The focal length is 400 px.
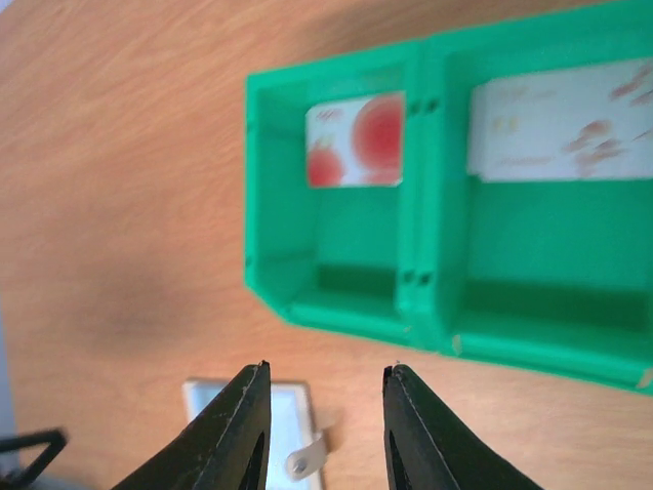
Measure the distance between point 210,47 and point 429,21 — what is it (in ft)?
0.70

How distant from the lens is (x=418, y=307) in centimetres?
21.2

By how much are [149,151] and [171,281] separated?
5.70 inches

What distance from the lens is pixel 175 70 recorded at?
408mm

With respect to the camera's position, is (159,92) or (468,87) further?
(159,92)

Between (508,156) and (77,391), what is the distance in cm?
60.6

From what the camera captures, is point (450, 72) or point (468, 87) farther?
point (468, 87)

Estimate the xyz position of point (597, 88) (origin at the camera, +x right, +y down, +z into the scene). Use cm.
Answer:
(14.1, -8.1, 20.8)

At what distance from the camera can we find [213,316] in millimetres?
404

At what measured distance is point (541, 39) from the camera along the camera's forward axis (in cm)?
17.8

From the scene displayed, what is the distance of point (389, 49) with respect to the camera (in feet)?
0.69

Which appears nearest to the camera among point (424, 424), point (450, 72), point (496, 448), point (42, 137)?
point (424, 424)

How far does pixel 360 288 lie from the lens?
0.32 meters

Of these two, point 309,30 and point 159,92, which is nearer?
point 309,30

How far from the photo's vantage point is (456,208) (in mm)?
234

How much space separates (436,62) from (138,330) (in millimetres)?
430

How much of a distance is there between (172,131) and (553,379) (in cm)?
40.0

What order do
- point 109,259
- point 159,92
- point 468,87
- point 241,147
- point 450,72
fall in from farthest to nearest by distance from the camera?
point 109,259 > point 159,92 > point 241,147 > point 468,87 > point 450,72

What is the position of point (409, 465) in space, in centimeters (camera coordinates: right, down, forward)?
(1.5, 4.1, 7.4)

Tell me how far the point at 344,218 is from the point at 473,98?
0.12m

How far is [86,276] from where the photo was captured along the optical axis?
1.701ft

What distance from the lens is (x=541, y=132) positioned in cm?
22.2

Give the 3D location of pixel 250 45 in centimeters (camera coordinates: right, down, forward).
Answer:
(-6.8, -17.8, 35.6)
